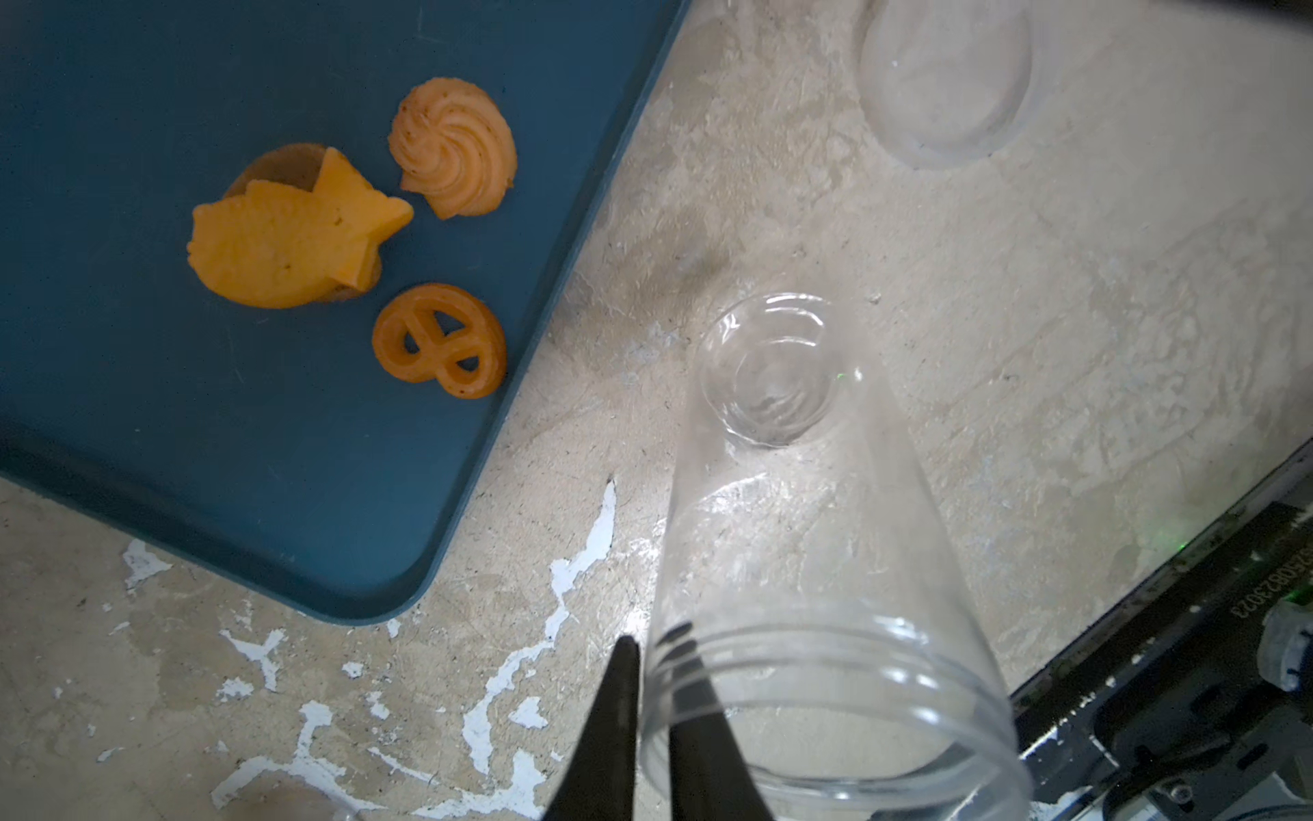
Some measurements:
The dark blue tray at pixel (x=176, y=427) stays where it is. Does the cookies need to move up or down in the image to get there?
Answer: Down.
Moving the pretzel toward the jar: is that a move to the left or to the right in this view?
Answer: Right.
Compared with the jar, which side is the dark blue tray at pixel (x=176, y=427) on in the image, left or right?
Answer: Left.
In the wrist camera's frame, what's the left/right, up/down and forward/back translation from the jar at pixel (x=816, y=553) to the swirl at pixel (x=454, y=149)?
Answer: 0.135 metres to the left; 0.138 metres up; 0.047 metres back.
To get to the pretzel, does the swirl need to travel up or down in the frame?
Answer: Down.
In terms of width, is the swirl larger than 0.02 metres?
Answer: Yes.
